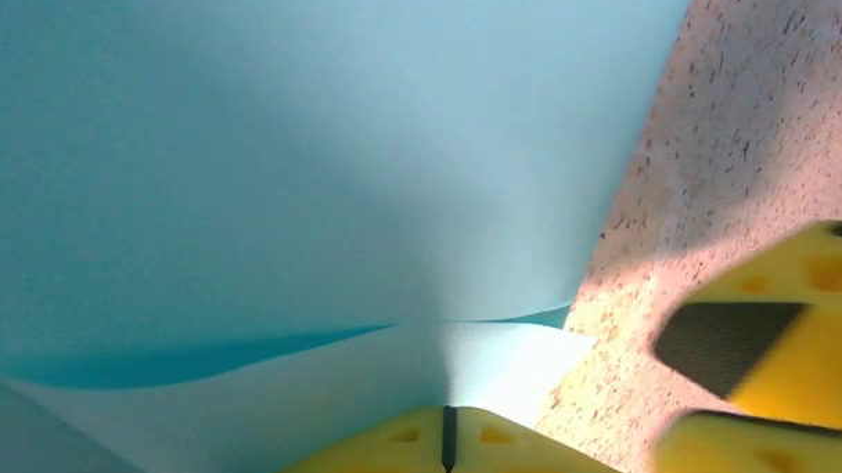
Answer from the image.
gripper lateral delta to the blue edge strip	1.3 inches to the left.
Image up/down needed from the gripper's centerline for the blue edge strip	Up.
